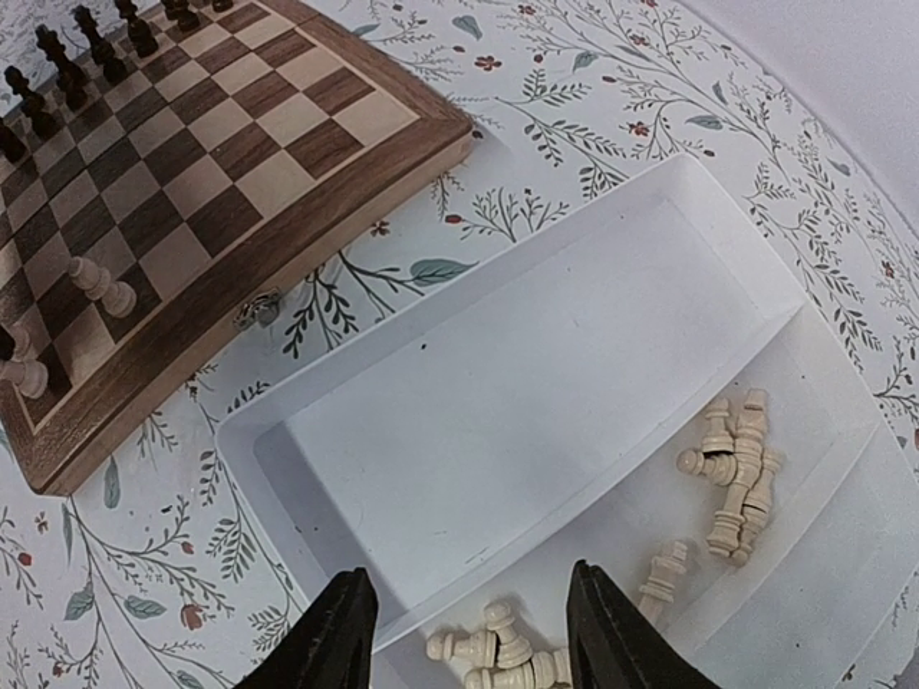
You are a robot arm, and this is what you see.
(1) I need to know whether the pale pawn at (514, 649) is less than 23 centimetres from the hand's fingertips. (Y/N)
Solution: Y
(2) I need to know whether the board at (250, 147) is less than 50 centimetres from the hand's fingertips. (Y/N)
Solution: Y
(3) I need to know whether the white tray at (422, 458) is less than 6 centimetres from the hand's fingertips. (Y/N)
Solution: N
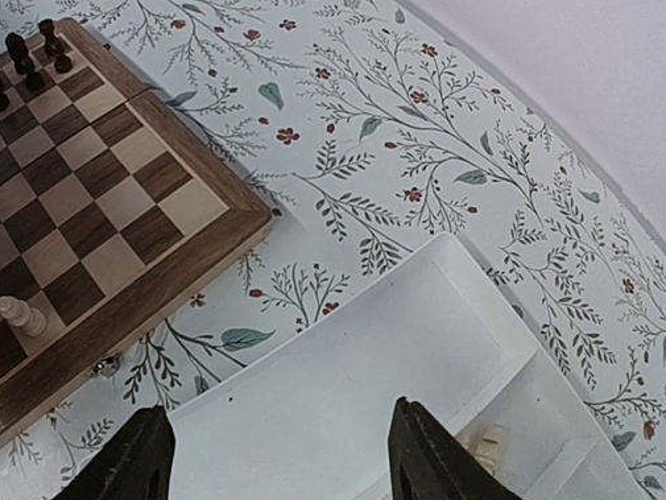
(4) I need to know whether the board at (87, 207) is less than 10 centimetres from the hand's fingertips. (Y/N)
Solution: N
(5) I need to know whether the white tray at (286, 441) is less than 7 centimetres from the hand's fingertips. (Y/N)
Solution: N
